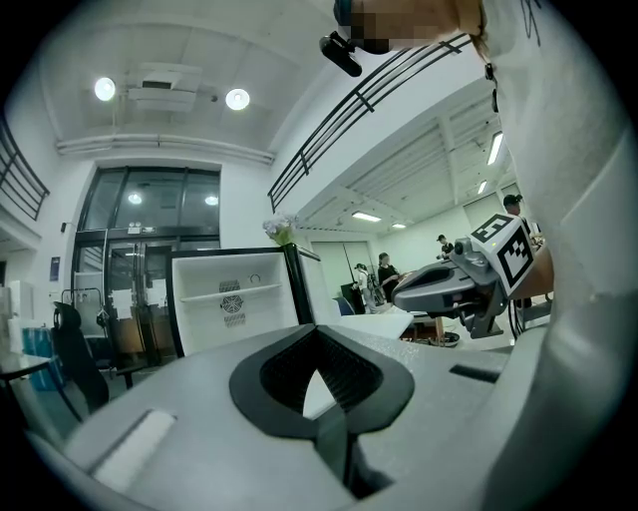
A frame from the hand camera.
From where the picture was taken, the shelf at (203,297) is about 41.2 centimeters away.
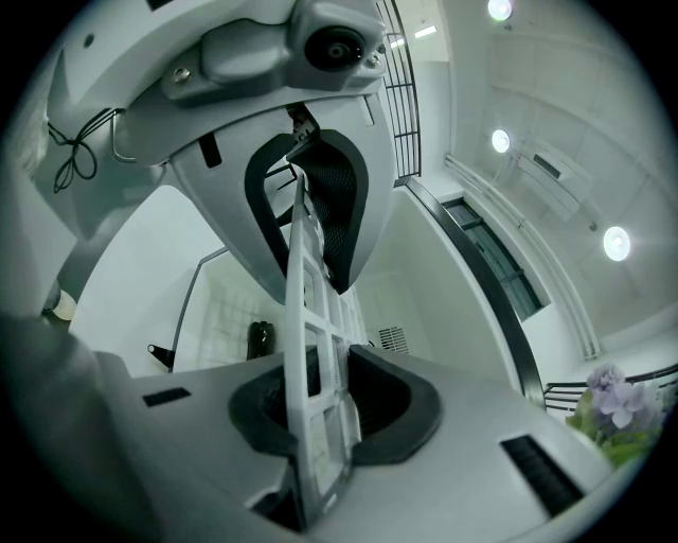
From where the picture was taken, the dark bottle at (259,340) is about 32.5 centimeters away.
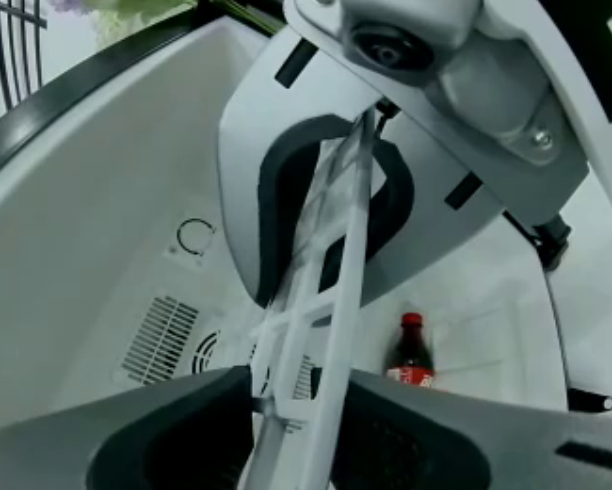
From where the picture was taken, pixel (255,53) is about 19.3 centimeters away.
